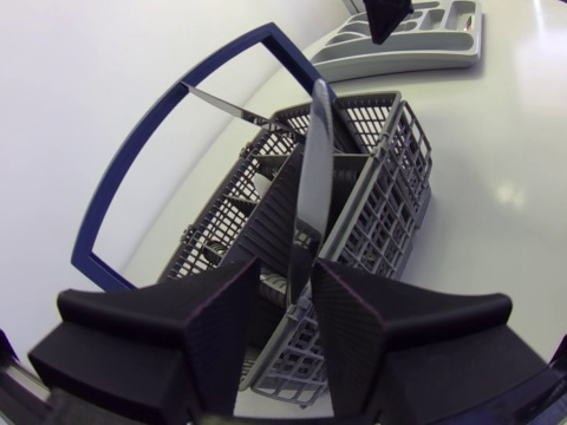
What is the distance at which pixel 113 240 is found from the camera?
604 millimetres

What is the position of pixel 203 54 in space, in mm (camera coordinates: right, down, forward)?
(-235, -457, 660)

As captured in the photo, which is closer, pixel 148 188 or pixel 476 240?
pixel 476 240

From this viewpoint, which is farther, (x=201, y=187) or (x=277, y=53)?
(x=201, y=187)

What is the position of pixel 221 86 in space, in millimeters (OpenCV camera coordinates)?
(-186, -372, 719)

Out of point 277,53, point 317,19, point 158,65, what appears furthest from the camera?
point 317,19

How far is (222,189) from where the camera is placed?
25.1cm

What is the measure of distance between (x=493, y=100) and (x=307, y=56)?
0.622 m

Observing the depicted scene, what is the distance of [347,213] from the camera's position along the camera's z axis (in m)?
0.142

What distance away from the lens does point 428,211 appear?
23.3 cm

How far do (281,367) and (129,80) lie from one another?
28.25 inches

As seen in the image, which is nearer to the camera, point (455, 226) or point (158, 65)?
point (455, 226)

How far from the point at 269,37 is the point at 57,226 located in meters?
0.670

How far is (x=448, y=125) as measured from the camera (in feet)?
0.879

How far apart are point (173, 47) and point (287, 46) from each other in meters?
0.621

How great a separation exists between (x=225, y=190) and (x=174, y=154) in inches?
19.86

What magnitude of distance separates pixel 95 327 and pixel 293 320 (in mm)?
100

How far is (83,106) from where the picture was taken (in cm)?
48.8

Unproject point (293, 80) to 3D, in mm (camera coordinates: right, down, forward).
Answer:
(27, -347, 647)

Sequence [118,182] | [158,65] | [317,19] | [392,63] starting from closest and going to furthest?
[118,182] < [392,63] < [158,65] < [317,19]

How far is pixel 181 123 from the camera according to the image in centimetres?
66.8

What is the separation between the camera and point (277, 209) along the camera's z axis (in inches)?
7.97

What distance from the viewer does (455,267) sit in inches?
7.42
